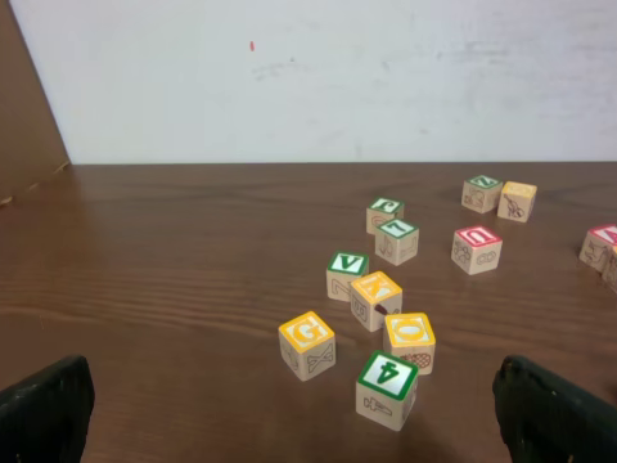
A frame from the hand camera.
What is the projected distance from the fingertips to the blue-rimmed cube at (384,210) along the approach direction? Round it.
32 cm in the pointing direction.
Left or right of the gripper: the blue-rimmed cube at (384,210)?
That's right.
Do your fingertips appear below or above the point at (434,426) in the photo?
In the photo, the fingertips are above the point at (434,426).
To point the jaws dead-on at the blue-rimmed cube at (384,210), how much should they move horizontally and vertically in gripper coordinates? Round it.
Move the gripper 10 cm right and 9 cm down.
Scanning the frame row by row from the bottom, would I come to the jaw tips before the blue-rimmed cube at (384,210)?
Yes.
